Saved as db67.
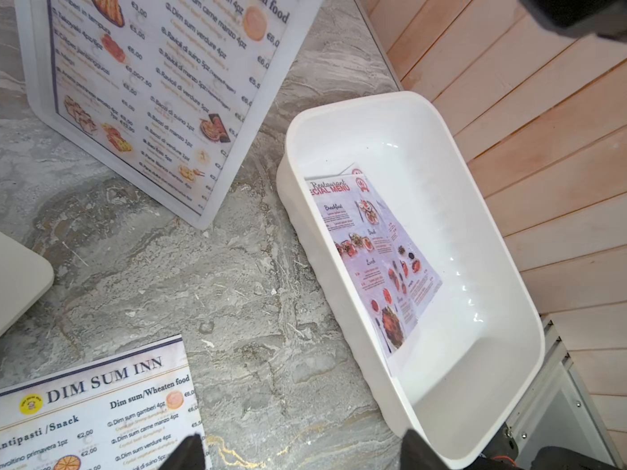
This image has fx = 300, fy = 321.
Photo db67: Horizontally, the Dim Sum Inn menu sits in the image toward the left.
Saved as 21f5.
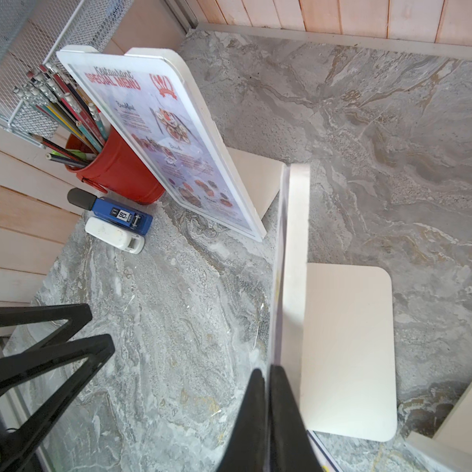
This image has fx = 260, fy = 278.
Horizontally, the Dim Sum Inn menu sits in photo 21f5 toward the left.
